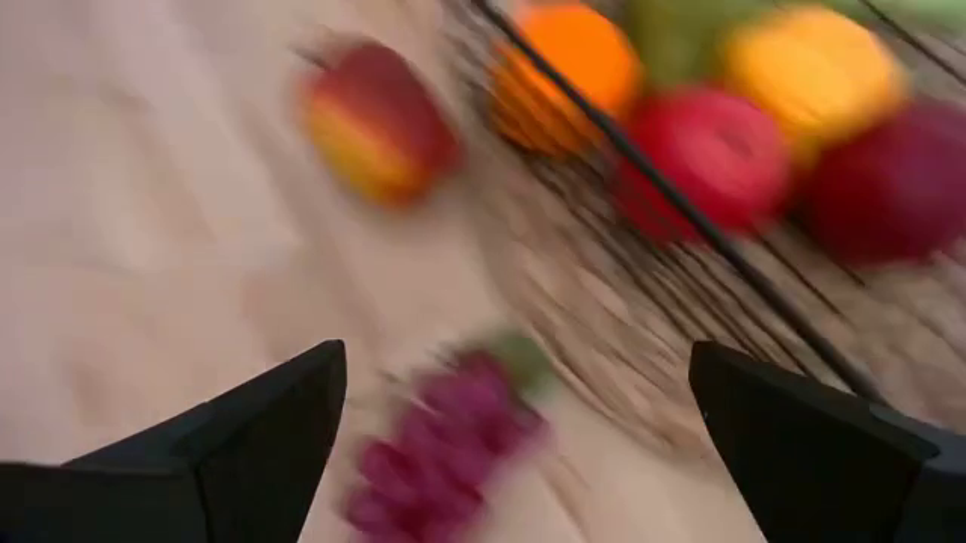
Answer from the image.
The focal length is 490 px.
Which way is the red apple near 883,189 from the gripper, left or right?

Right.

Teleop check — nudging the hand 10 cm forward, would it still be short of the red apple near 883,189?

Yes.

Tell me whether the red apple near 883,189 is above or below the gripper axis in the wrist view, and how far. Use cm.

Up by 1.4 cm.

